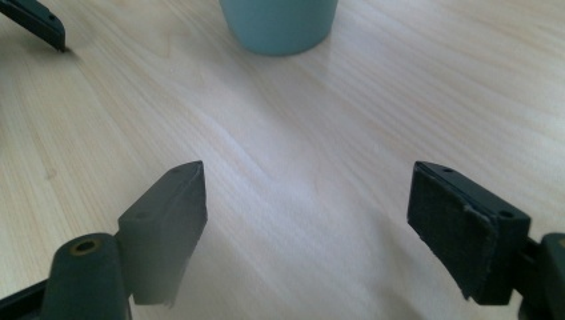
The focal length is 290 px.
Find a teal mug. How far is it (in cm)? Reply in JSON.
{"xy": [279, 27], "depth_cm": 15.9}
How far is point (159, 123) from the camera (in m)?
0.155
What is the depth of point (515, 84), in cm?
15.5
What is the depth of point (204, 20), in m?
0.200
